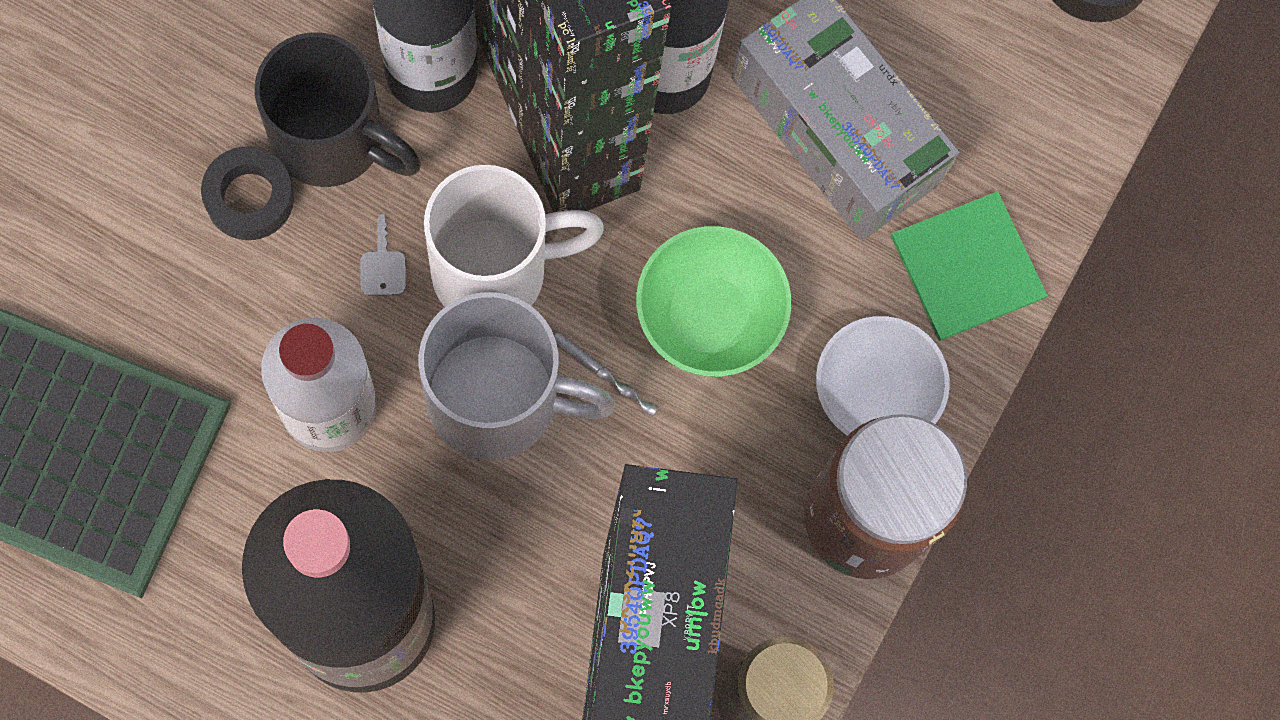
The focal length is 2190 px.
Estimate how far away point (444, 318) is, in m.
1.28
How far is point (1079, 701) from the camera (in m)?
2.00
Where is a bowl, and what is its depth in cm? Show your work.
Position in the image: (713, 301)
Endpoints: (637, 301), (790, 301)
Span in pixels = 790 - 637 = 153 px
Physical span ≈ 9.5 cm
Distance = focal length × physical span / span in pixels = 2190 × 9.5 / 153 = 136.0 cm
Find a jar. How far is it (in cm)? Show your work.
Position in the image: (885, 496)
Endpoints: (837, 449), (932, 543)
Span in pixels = √((932 - 837)² + (543 - 449)²) = 134 px
Physical span ≈ 7.5 cm
Distance = focal length × physical span / span in pixels = 2190 × 7.5 / 134 = 122.6 cm
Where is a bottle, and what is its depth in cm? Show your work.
Position in the image: (340, 584)
Endpoints: (256, 615), (420, 560)
Span in pixels = √((420 - 256)² + (615 - 560)²) = 173 px
Physical span ≈ 8.5 cm
Distance = focal length × physical span / span in pixels = 2190 × 8.5 / 173 = 107.6 cm
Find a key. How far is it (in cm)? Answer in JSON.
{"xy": [383, 267], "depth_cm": 137.8}
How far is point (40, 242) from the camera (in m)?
1.37
